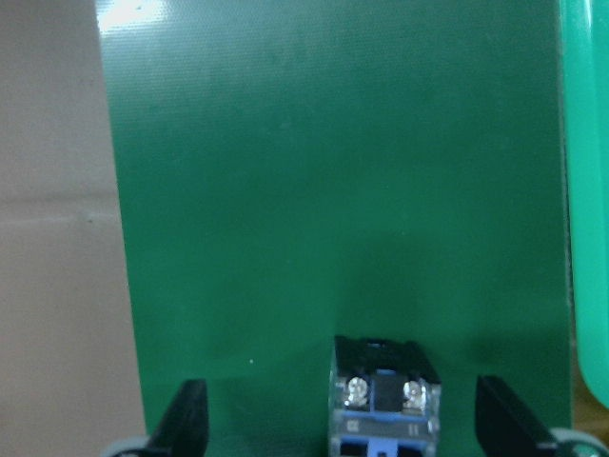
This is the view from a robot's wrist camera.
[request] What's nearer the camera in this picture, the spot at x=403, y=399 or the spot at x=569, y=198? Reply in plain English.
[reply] It's the spot at x=403, y=399.
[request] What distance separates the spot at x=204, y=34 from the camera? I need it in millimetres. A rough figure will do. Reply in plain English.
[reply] 141 mm from the camera.
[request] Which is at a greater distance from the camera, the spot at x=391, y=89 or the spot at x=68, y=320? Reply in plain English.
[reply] It's the spot at x=68, y=320.
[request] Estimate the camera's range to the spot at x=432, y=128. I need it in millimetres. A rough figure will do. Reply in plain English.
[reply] Roughly 143 mm from the viewpoint.
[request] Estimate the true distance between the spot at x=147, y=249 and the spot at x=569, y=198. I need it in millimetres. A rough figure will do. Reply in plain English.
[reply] roughly 172 mm
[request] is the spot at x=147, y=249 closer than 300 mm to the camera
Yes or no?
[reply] yes
